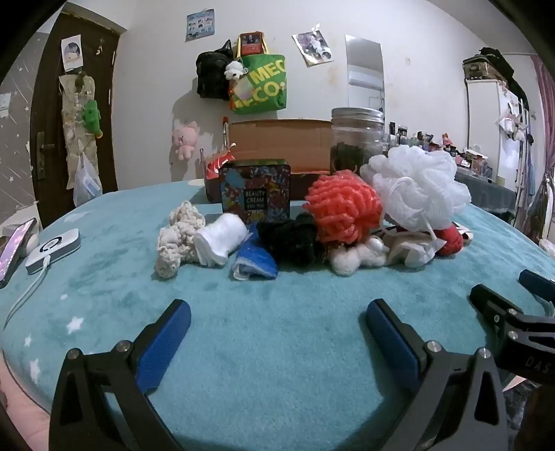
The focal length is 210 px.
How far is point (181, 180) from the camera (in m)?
1.328
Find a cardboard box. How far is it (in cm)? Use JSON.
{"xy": [278, 139], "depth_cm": 48.8}
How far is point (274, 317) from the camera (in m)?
0.108
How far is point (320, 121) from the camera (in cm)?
47.1
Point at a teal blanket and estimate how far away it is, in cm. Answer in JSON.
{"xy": [278, 347], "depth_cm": 9.1}
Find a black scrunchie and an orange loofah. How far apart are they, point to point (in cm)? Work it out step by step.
Black scrunchie: pixel (291, 236), depth: about 13.7 cm
Orange loofah: pixel (343, 205), depth: about 13.2 cm
Difference across the image: about 4.0 cm
Depth difference = 13.7 - 13.2 = 0.5 cm
Distance = sqrt(difference across the image^2 + depth difference^2) = sqrt(4.0^2 + 0.5^2) = 4.0 cm
